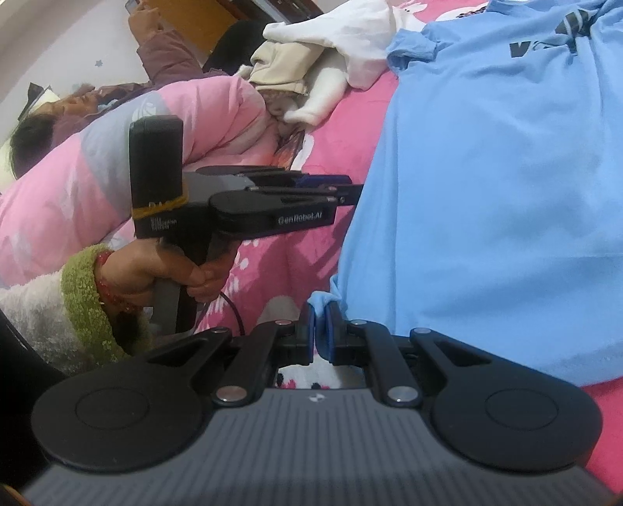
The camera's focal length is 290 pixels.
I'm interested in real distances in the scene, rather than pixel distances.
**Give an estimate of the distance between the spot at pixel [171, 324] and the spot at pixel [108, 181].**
202mm

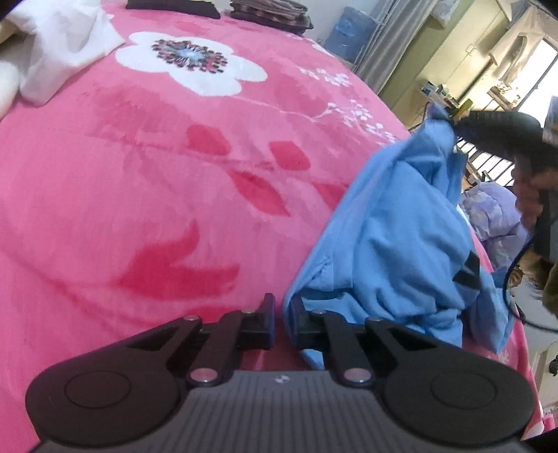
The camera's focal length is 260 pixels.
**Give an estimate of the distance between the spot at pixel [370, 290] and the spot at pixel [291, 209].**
93mm

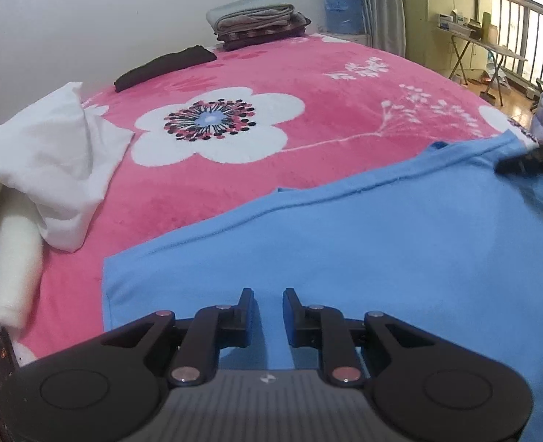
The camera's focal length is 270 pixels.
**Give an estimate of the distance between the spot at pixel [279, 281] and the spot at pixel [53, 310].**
201mm

